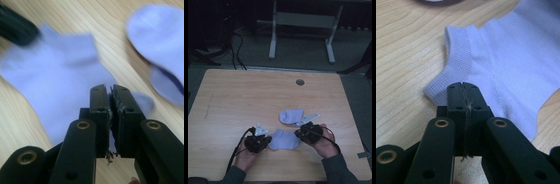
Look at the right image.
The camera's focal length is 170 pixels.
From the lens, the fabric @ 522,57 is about 14.0 centimetres away.
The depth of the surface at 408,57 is 12.2 centimetres.
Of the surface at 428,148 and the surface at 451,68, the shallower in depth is the surface at 428,148.
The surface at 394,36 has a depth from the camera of 12.8 centimetres.
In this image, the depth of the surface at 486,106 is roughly 7.9 centimetres.
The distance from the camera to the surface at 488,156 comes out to 7.3 centimetres.
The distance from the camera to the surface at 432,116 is 10.5 centimetres.
